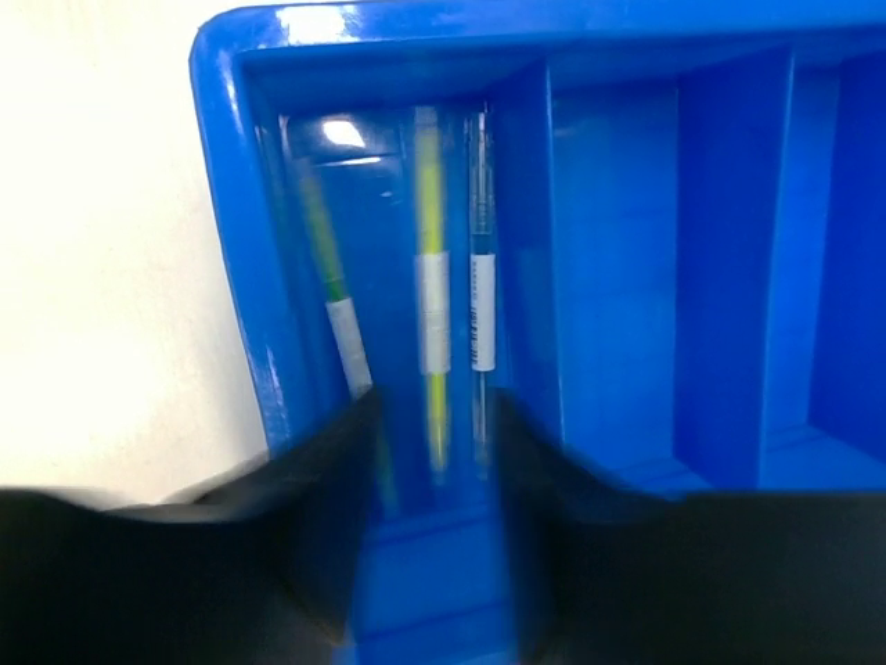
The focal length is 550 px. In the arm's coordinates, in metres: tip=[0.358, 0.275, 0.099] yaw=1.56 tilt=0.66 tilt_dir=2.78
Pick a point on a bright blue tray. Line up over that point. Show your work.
Bright blue tray: pixel (690, 148)
Going straight down, the gripper lands at: (393, 328)
Error right in the image ≈ 0.121 m
Error up in the image ≈ 0.071 m
Image right, in the arm's axes = (cos(yaw), sin(yaw)) = (cos(1.56), sin(1.56)) = (0.011, 1.000)
Image up, in the arm's axes = (-sin(yaw), cos(yaw)) = (-1.000, 0.011)
Move = error right * image right + error up * image up = 0.121 * (0.011, 1.000) + 0.071 * (-1.000, 0.011) = (-0.070, 0.122) m
New position = tip + move = (0.358, 0.275) + (-0.070, 0.122) = (0.288, 0.397) m
Distance to move = sqrt((-0.070)^2 + 0.122^2) = 0.141 m
Lined up before moving (within 0.02 m)? 0.141 >= 0.02, so no
